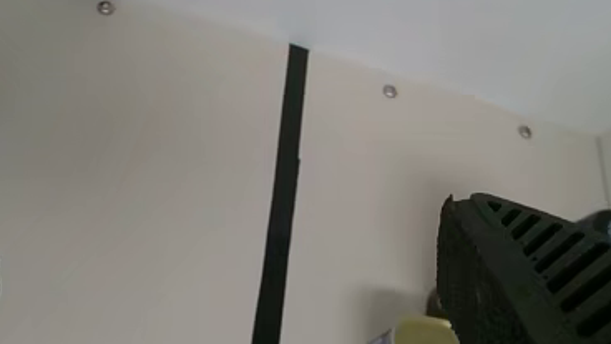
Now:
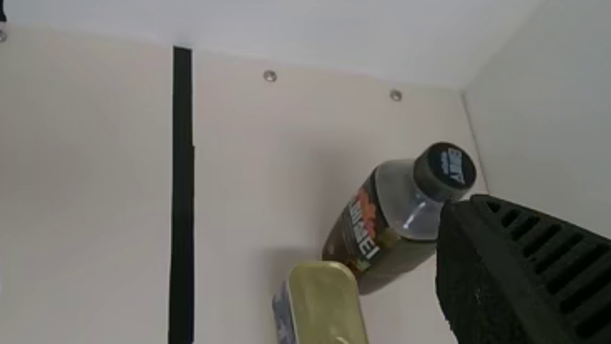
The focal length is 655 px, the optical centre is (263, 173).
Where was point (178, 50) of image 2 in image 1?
[294, 49]
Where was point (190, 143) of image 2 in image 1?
[295, 156]
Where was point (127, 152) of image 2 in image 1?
[226, 155]
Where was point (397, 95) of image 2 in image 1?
[527, 132]
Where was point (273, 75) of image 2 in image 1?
[392, 91]
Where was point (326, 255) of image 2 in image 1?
[432, 308]
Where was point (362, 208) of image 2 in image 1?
hidden
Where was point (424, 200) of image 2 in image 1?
hidden
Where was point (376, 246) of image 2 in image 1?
hidden
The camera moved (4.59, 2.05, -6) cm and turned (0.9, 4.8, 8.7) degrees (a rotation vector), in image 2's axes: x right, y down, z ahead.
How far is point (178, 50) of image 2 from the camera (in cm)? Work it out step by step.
Same point in image 1: (294, 49)
Lens distortion: small
Corrected for the turn = (294, 49) rotated by (-0.9, -4.8, -8.7) degrees = (221, 60)
Disparity in x = 221 - 178 = 43 px
Pixels from centre = 221 - 263 = -42 px
Depth = (focal length * move right - pixels from centre * move ahead) / disparity = (655 * 4.59 - (-42) * (-6)) / 43 = (3006.45 - 252) / 43 = 2754.45 / 43 = 64.1 cm
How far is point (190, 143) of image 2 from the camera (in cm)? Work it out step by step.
Same point in image 1: (295, 156)
Lens distortion: small
Corrected for the turn = (295, 156) rotated by (-0.9, -4.8, -8.7) degrees = (238, 166)
Disparity in x = 238 - 190 = 48 px
Pixels from centre = 238 - 263 = -25 px
Depth = (focal length * move right - pixels from centre * move ahead) / disparity = (655 * 4.59 - (-25) * (-6)) / 48 = (3006.45 - 150) / 48 = 2856.45 / 48 = 59.5 cm
